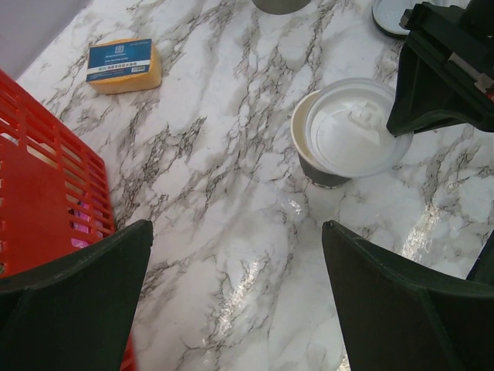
Which half of the photo should I crop off to remove the part of the red plastic basket at x=55, y=208, right or left?
Left
Swinging the camera left or right would put the white lid at x=349, y=138 farther from the centre of view. Which is it?
Left
